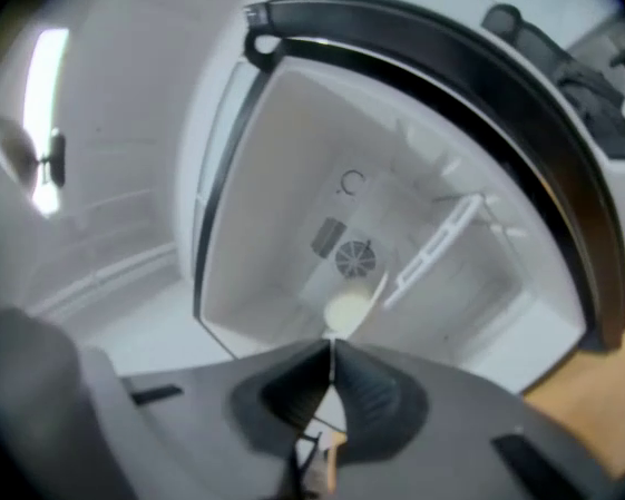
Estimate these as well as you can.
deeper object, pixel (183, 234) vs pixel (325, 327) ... pixel (183, 234)
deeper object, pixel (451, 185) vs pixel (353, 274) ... pixel (353, 274)
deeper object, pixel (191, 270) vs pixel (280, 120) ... pixel (191, 270)
